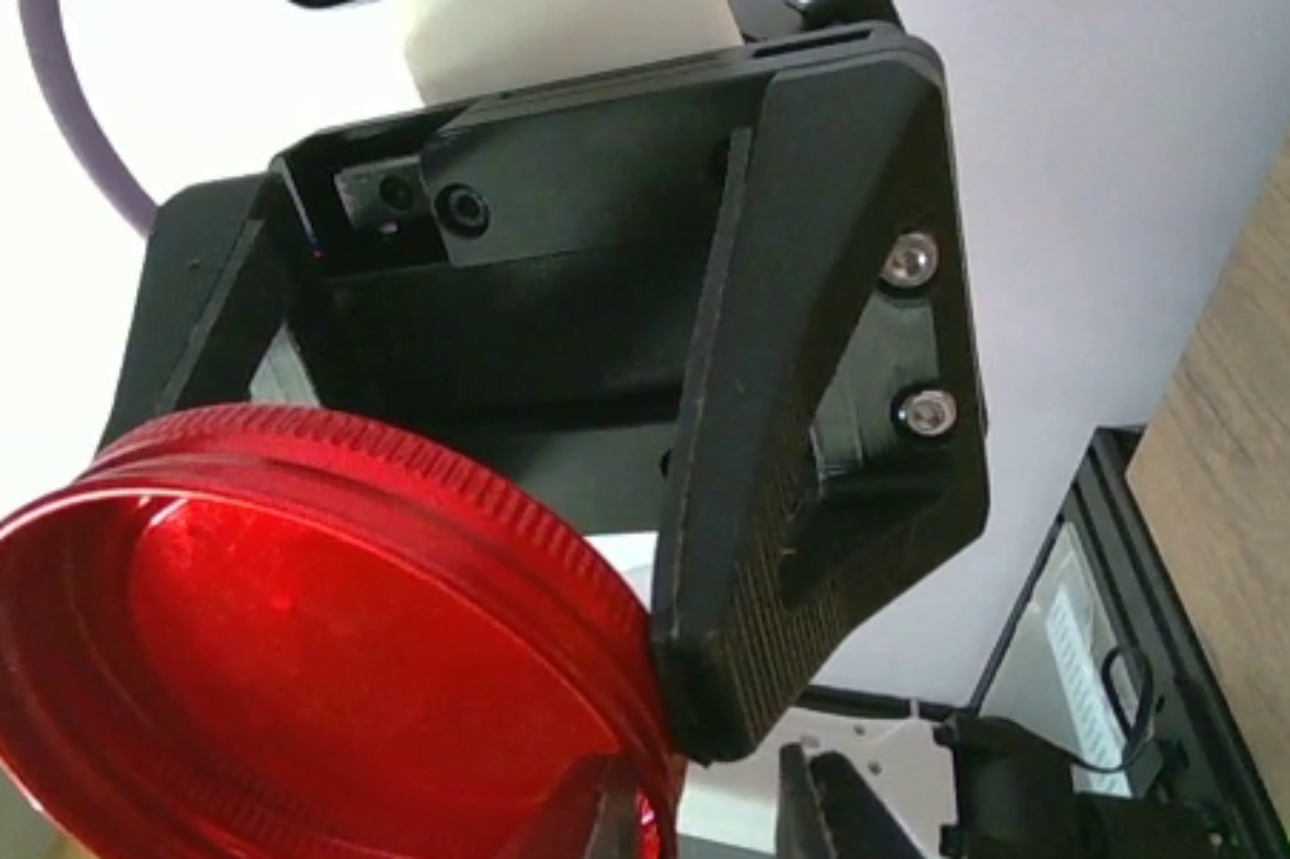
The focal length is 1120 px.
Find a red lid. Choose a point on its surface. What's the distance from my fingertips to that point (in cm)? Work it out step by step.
Where the fingertips would meet: pixel (706, 812), depth ~ 9.5 cm
Red lid: pixel (289, 654), depth ~ 10.5 cm
Ahead = object depth - fingertip depth = 10.5 - 9.5 = 1.0 cm
Right of the fingertips ~ -3.9 cm
Down from the fingertips ~ -1.1 cm
Straight-line distance = sqrt(ahead**2 + right**2 + down**2) = sqrt(1.0**2 + (-3.9)**2 + (-1.1)**2) = 4.2 cm
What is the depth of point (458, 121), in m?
0.152
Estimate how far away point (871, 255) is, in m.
0.121
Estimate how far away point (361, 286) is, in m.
0.167
